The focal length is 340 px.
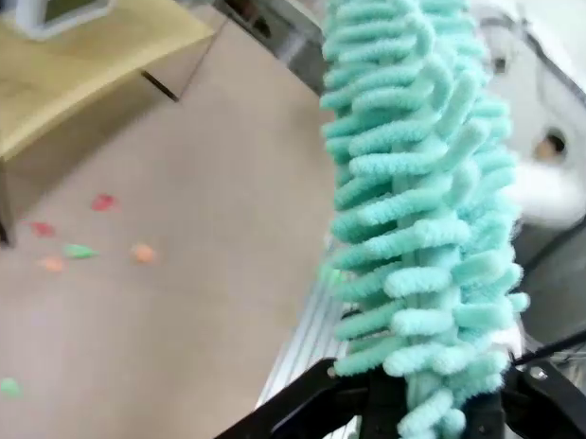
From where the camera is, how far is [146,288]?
36.4 centimetres

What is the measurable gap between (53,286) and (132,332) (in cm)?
10.1

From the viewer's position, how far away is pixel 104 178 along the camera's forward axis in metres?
0.360

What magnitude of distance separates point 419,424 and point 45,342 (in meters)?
0.340

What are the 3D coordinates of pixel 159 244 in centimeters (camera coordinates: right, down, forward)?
(-16.3, 2.9, 39.4)

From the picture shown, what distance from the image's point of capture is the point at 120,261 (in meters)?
0.350

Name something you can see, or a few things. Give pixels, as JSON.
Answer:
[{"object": "duster", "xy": [412, 231]}]

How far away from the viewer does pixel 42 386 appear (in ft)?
0.791

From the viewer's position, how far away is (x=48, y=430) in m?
0.225

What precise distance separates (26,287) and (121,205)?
0.148m

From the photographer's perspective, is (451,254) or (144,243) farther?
(144,243)

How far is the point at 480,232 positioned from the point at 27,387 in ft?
1.241

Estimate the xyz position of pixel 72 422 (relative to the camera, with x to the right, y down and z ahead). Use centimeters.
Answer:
(-22.2, 19.9, 24.7)

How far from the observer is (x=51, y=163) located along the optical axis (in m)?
0.320

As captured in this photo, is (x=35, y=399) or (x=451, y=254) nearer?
(x=451, y=254)

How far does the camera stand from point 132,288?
352 millimetres

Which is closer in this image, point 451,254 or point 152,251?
point 451,254

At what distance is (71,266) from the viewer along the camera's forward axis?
30.4 centimetres
